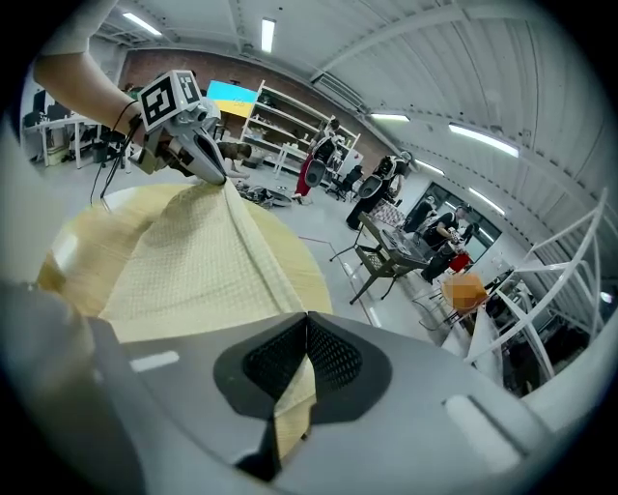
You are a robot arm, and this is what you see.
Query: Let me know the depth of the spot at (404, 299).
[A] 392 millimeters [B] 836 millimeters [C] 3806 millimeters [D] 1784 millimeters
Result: D
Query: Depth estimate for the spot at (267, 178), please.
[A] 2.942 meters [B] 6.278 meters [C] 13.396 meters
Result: A
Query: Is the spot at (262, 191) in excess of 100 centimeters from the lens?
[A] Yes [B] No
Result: A
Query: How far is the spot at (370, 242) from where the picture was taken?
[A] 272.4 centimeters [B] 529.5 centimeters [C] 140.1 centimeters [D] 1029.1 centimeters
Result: A
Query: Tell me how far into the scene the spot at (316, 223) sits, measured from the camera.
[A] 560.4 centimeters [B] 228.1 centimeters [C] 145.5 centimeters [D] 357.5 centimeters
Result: B
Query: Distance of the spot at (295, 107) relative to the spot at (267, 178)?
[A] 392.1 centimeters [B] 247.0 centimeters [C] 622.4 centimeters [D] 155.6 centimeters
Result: B
